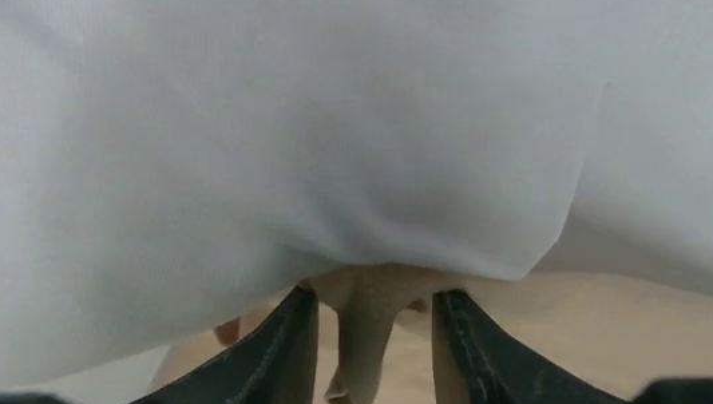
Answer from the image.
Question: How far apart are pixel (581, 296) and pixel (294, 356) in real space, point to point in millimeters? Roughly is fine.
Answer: Around 146 millimetres, point to point.

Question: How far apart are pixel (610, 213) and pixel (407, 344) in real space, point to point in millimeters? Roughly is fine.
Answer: Around 89 millimetres, point to point.

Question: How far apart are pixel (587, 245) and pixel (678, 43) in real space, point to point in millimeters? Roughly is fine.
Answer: Around 77 millimetres, point to point.

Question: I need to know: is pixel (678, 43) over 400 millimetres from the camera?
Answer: No

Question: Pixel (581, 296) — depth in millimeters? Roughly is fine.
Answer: I'd say 214 millimetres.

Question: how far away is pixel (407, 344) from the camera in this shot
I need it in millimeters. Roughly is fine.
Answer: I'd estimate 214 millimetres.

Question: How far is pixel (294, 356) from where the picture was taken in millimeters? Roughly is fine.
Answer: Roughly 104 millimetres from the viewpoint.

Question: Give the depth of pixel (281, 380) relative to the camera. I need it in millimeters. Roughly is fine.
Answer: 92 millimetres.

